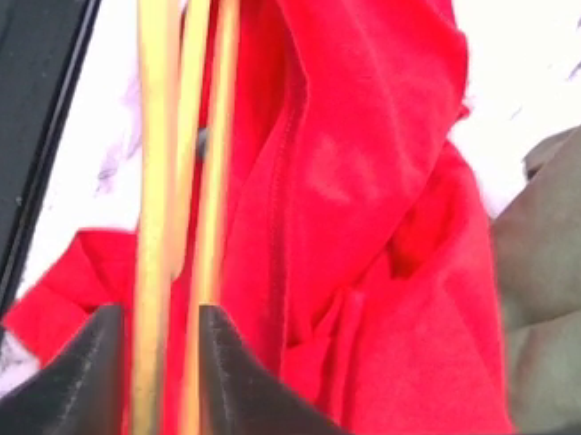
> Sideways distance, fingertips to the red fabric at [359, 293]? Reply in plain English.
Relative to the jaws, the side-to-side position of the red fabric at [359, 293] is 0.076 meters to the right.
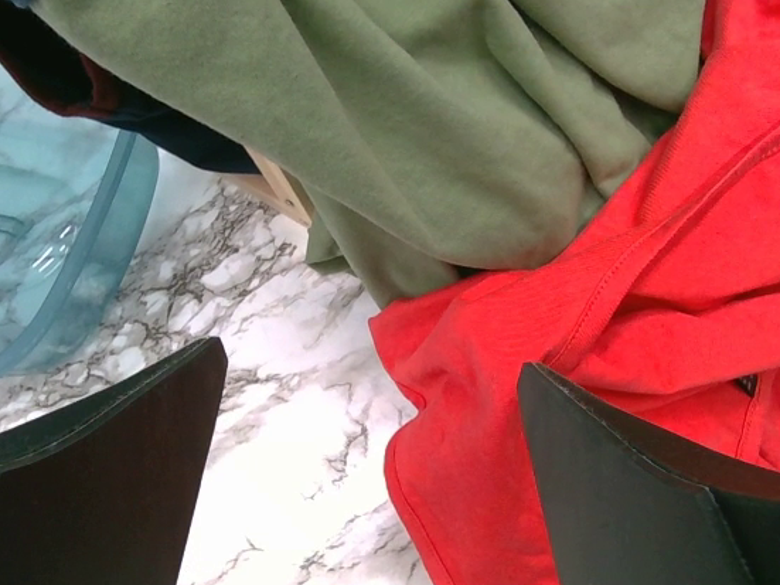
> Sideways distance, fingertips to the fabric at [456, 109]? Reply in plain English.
Relative to the jaws, the side-to-side position of the fabric at [456, 109] is 0.030 meters to the right.
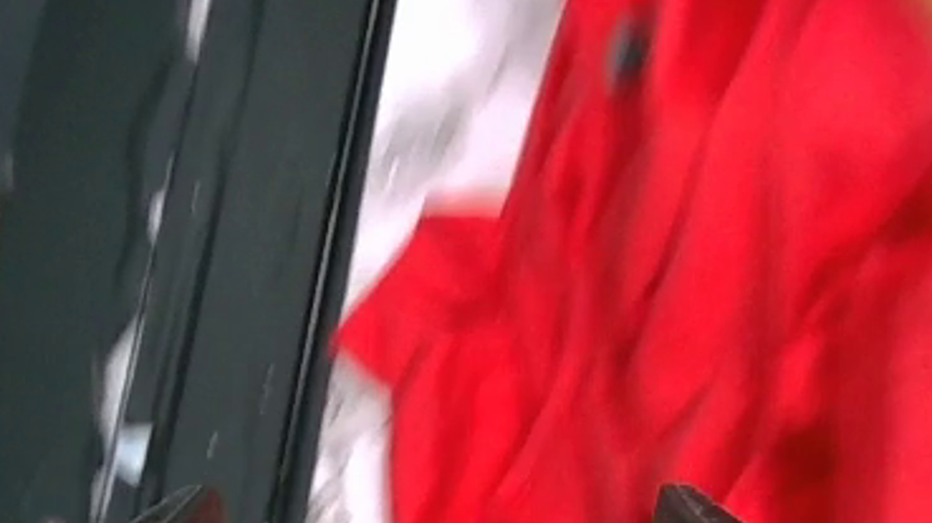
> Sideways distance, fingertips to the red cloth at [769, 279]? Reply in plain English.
Relative to the jaws, the side-to-side position of the red cloth at [769, 279] is 0.091 meters to the right.
